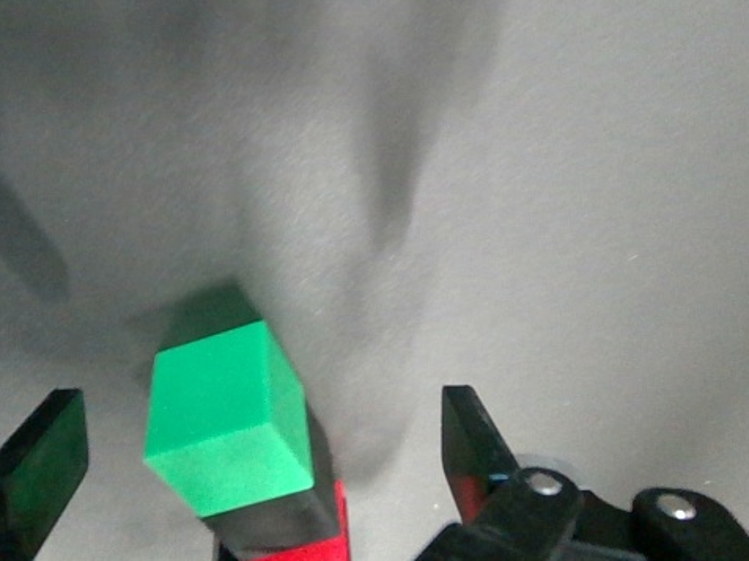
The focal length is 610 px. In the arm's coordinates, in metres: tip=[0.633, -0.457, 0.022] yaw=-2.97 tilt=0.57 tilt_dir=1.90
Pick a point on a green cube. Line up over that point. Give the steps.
Green cube: pixel (227, 437)
Spot straight below the gripper: (265, 427)
Offset right in the image ≈ -0.009 m
Offset up in the image ≈ 0.015 m
Image right, in the arm's axes = (cos(yaw), sin(yaw)) = (cos(-2.97), sin(-2.97)) = (-0.985, -0.171)
Image up, in the arm's axes = (-sin(yaw), cos(yaw)) = (0.171, -0.985)
Move = offset right · image right + offset up · image up = -0.009 · (-0.985, -0.171) + 0.015 · (0.171, -0.985) = (0.011, -0.013) m
New position = tip + move = (0.633, -0.457) + (0.011, -0.013) = (0.644, -0.470) m
Distance to move = √(0.011² + (-0.013)²) = 0.017 m
Lined up before moving (within 0.02 m)? 0.017 < 0.02, so yes
